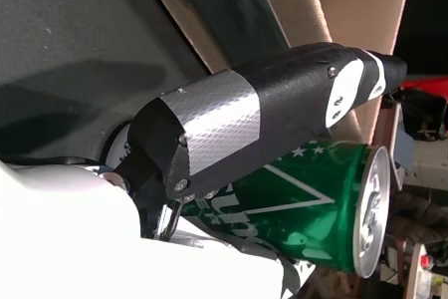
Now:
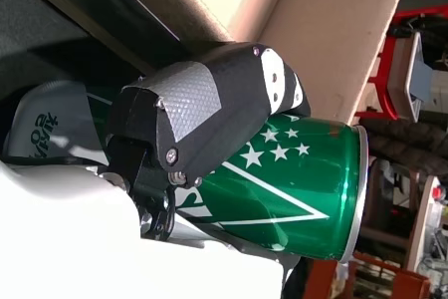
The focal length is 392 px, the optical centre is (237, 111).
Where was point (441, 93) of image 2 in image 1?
[421, 167]
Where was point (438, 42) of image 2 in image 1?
[418, 113]
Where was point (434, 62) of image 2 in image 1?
[415, 132]
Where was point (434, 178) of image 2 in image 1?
[421, 246]
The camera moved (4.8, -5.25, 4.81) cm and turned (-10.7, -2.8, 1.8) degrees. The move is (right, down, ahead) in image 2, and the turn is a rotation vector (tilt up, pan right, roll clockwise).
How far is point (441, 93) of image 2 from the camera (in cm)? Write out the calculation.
Match in image 1: (421, 167)
Lens distortion: small
Corrected for the turn = (421, 167) rotated by (10.7, 2.8, -1.8) degrees = (444, 88)
Shift in y = 88 − 93 = -5 px, too small to triangulate
Depth by eye ≈ 444.8 cm
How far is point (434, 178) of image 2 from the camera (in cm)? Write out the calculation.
Match in image 1: (421, 246)
Lens distortion: small
Corrected for the turn = (421, 246) rotated by (10.7, 2.8, -1.8) degrees = (439, 165)
Shift in y = 165 − 178 = -13 px
Pixels from centre = 165 − 111 = 54 px
Depth = (focal length × move down − pixels from centre × move ahead) / shift = (392 × (-5.25) − 54 × 4.81) / (-13) = (-2058 − 259.74) / (-13) = -2317.74 / (-13) = 178.3 cm
